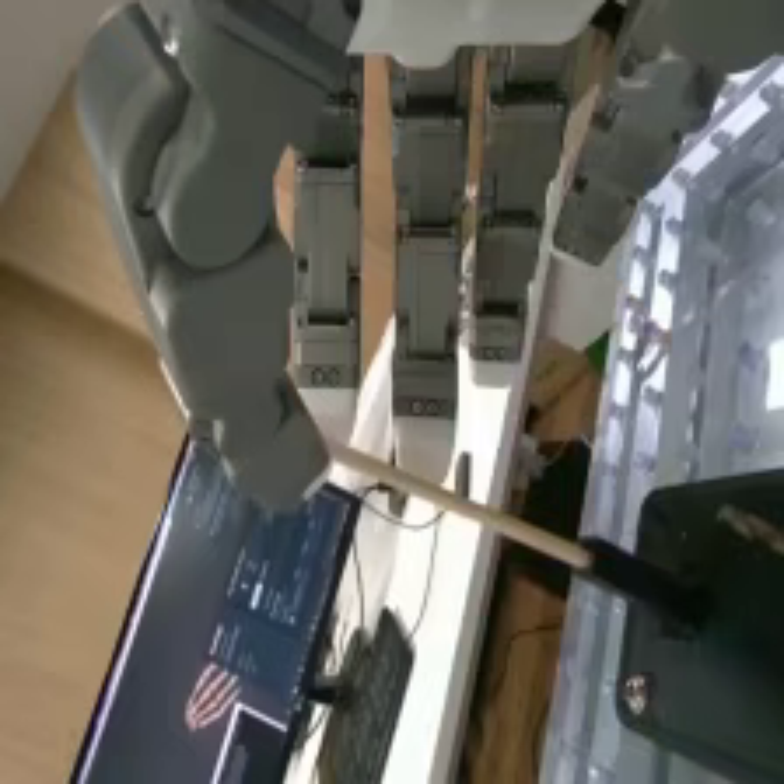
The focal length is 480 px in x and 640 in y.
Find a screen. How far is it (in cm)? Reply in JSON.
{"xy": [201, 614], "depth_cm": 81.9}
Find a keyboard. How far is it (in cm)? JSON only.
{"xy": [369, 701], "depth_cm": 69.2}
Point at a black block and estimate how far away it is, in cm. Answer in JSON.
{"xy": [726, 649], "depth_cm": 14.8}
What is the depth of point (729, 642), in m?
0.148
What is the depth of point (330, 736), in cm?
84.1
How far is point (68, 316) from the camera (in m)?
2.508
